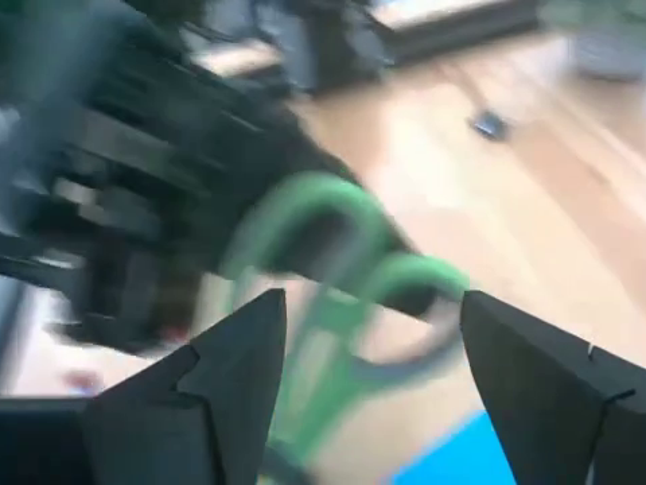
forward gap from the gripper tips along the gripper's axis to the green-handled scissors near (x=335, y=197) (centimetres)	4
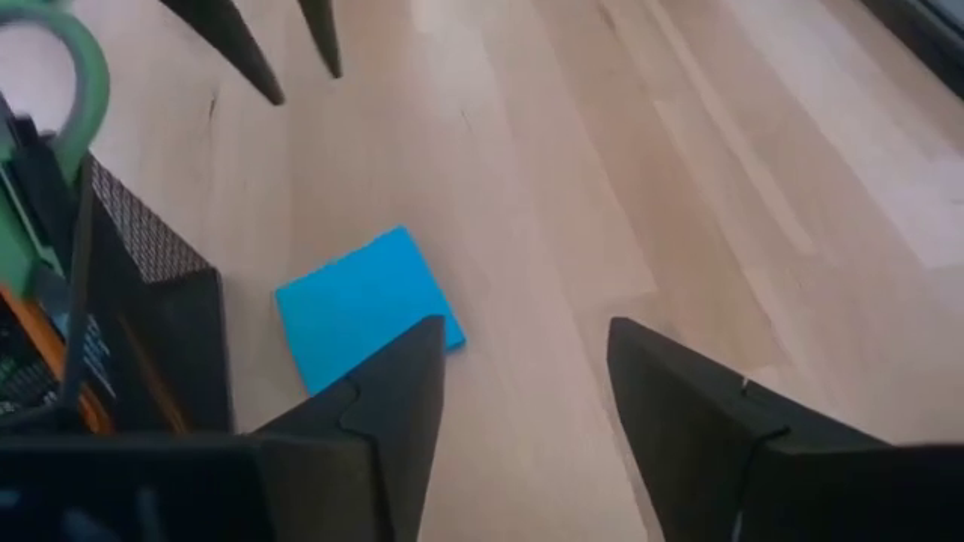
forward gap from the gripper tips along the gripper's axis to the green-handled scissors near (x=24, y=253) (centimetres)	6
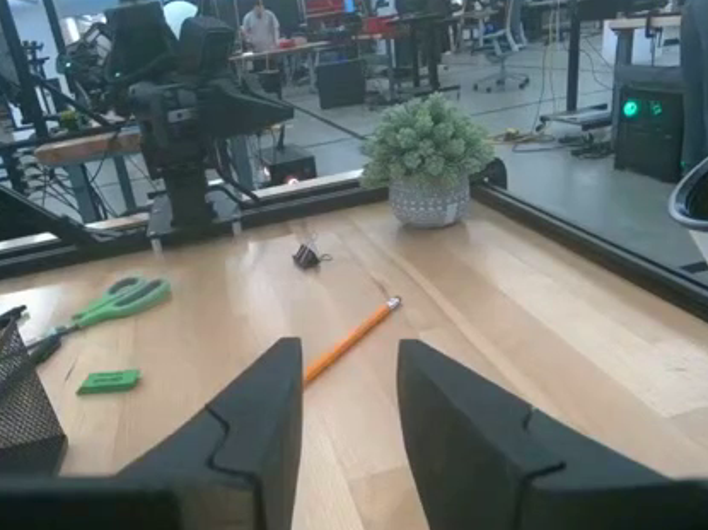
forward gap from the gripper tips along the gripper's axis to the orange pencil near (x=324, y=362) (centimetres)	27
